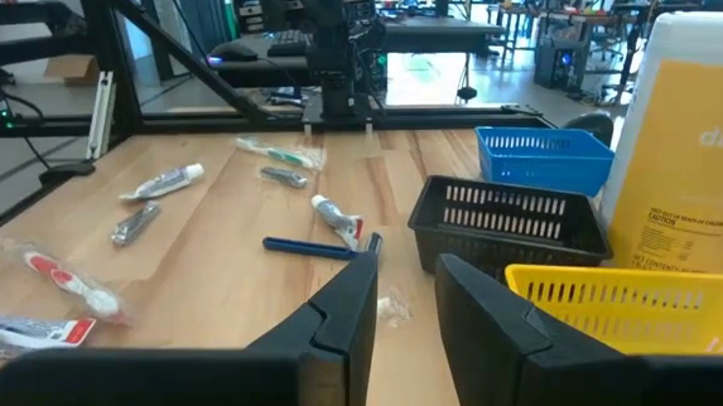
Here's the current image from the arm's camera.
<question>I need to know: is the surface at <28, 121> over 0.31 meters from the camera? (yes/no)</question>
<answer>yes</answer>
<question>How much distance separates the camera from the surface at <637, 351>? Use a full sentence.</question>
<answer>Seen from the camera, the surface at <637, 351> lies at a depth of 0.280 meters.</answer>
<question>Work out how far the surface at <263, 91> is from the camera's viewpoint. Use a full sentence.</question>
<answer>The surface at <263, 91> has a depth from the camera of 1.031 meters.</answer>
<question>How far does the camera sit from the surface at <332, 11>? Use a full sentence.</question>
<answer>The z-distance from the camera to the surface at <332, 11> is 0.511 meters.</answer>
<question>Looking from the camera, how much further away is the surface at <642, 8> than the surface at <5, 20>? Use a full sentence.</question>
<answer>Behind the surface at <5, 20>, at a greater camera distance, sits the surface at <642, 8>, by 2.680 meters.</answer>
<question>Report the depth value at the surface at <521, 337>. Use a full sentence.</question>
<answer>The surface at <521, 337> appears at a camera distance of 0.063 meters.</answer>
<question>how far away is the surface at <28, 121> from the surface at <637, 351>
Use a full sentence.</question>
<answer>The Euclidean distance from the surface at <637, 351> to the surface at <28, 121> measures 0.930 meters.</answer>
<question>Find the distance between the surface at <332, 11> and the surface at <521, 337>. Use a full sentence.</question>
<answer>Taking depth into account, the surface at <332, 11> and the surface at <521, 337> are 0.522 meters apart.</answer>
